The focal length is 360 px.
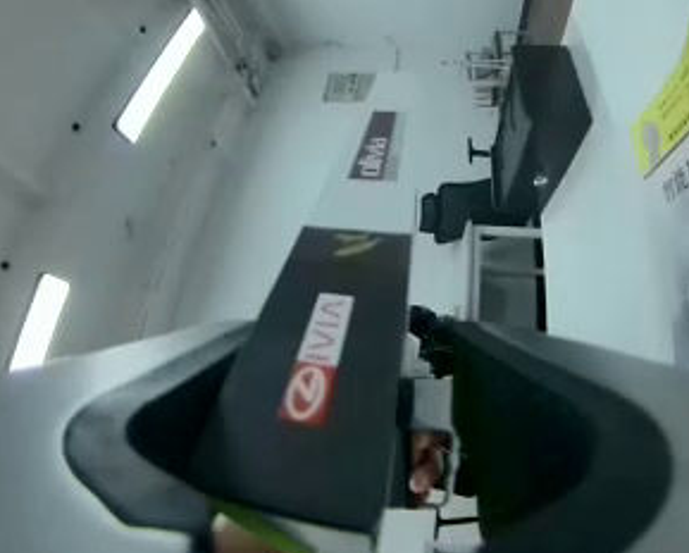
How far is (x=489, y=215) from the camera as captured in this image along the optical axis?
7.918ft

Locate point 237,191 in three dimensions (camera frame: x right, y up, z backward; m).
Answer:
(-1.067, 0.793, -3.418)

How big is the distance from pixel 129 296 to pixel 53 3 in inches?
90.49

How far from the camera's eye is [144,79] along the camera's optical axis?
1889 mm

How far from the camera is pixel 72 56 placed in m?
1.83

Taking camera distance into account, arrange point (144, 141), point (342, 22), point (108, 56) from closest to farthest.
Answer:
point (108, 56) < point (144, 141) < point (342, 22)

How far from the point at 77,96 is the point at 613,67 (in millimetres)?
2937

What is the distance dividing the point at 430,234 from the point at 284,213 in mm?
1317

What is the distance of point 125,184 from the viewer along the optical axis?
258.0 centimetres

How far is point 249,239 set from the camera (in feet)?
10.69

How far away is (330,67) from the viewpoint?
11.870ft

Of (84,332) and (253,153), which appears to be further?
(253,153)

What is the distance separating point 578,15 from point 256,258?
3081mm

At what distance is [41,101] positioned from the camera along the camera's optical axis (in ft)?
5.76

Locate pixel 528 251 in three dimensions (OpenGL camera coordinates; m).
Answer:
(1.488, 0.141, -2.783)

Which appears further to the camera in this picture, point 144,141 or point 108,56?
point 144,141

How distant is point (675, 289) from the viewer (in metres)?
0.21

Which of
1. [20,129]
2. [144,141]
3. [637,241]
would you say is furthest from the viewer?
[144,141]

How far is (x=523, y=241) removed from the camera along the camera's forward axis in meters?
2.80

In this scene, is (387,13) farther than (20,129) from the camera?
Yes

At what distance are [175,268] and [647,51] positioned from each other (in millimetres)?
3419

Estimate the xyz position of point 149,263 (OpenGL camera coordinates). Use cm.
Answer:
(-169.0, 3.8, -298.9)

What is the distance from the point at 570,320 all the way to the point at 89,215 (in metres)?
2.91
